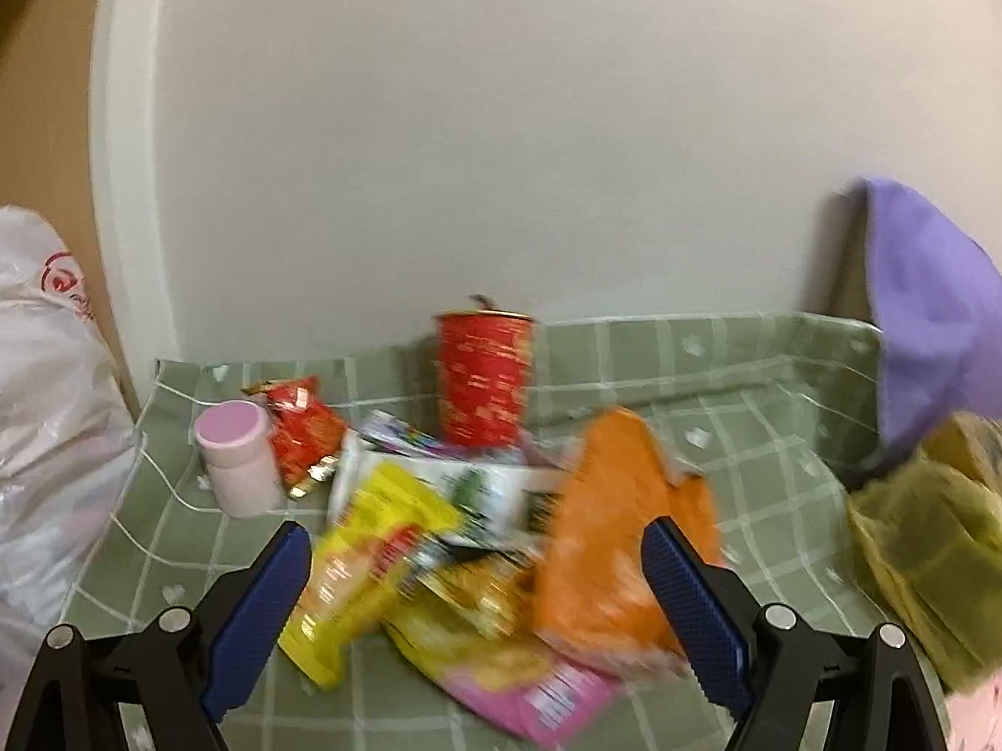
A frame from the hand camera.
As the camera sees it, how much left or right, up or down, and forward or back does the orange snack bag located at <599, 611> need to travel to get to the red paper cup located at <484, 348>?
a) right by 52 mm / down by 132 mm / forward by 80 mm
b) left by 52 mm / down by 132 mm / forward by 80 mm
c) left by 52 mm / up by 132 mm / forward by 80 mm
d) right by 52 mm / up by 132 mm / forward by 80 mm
c
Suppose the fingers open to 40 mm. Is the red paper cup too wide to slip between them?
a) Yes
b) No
a
